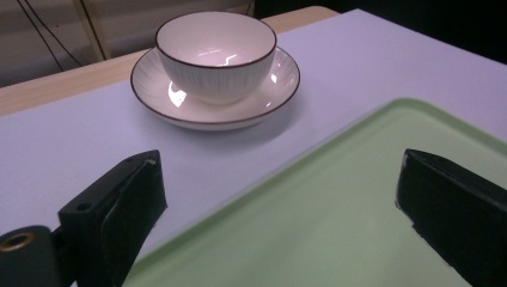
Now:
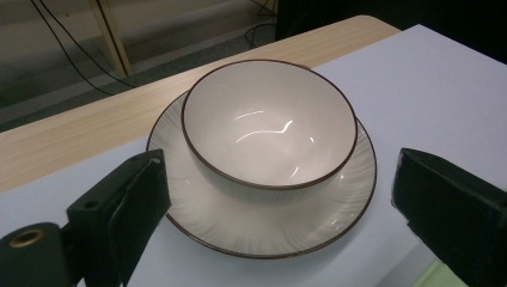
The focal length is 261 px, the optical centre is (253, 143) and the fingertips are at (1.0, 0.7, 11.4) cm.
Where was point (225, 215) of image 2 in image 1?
[195, 112]
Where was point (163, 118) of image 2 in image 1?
[143, 59]
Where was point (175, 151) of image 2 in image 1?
[154, 82]
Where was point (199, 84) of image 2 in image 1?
[168, 23]
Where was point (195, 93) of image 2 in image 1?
[165, 29]
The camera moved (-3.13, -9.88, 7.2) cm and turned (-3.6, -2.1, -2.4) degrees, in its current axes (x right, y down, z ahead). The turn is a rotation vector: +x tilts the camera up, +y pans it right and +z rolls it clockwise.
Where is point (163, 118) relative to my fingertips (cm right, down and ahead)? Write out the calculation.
In image 1: (143, 59)
Lens distortion: small
With the camera's turn undone = (143, 59) rotated by (3.6, 2.1, 2.4) degrees = (156, 37)
Disparity in y = 37 − 118 = -81 px
Pixels from centre = 37 − 143 = -106 px
Depth = (focal length × move down − pixels from centre × move ahead) / disparity = (261 × (-9.88) − (-106) × 7.2) / (-81) = (-2578.68 − (-763.2)) / (-81) = -1815.48 / (-81) = 22.4 cm
Right of the camera = (x − centre x) × depth / focal length = (163 − 253) × 22.4 / 261 = -7.7 cm
Down from the camera = (y − centre y) × depth / focal length = (118 − 143) × 22.4 / 261 = -2.1 cm
Offset = (right, down, depth) − fingertips = (-7.7, -2.1, 22.4) − (1.0, 0.7, 11.4) = (-8.7, -2.8, 11.0) cm
Between the fingers? no
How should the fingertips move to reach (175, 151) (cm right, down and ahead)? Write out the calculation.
In image 1: (154, 82)
Lens distortion: small
With the camera's turn undone = (154, 82) rotated by (3.6, 2.1, 2.4) degrees = (166, 61)
Disparity in y = 61 − 151 = -90 px
Pixels from centre = 61 − 143 = -82 px
Depth = (focal length × move down − pixels from centre × move ahead) / disparity = (261 × (-9.88) − (-82) × 7.2) / (-90) = (-2578.68 − (-590.4)) / (-90) = -1988.28 / (-90) = 22.1 cm
Right of the camera = (x − centre x) × depth / focal length = (175 − 253) × 22.1 / 261 = -6.6 cm
Down from the camera = (y − centre y) × depth / focal length = (151 − 143) × 22.1 / 261 = 0.7 cm
Offset = (right, down, depth) − fingertips = (-6.6, 0.7, 22.1) − (1.0, 0.7, 11.4) = (-7.6, 0.0, 10.7) cm
Between the fingers? no
